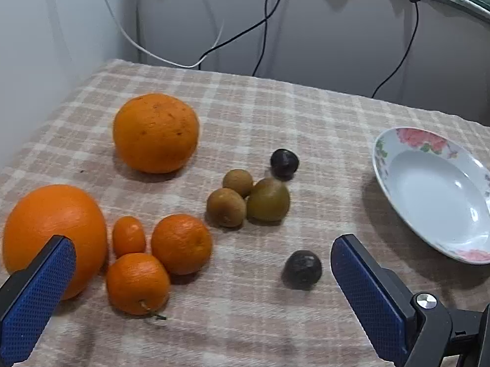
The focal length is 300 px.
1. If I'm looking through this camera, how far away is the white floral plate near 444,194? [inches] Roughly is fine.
That's 9 inches.
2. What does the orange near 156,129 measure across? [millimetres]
Roughly 70 millimetres.
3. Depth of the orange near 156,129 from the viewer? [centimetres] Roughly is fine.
The orange near 156,129 sits about 23 centimetres away.
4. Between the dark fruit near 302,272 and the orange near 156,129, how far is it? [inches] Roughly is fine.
The distance is about 6 inches.
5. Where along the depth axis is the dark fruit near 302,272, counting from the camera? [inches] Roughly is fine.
I'd estimate 7 inches.
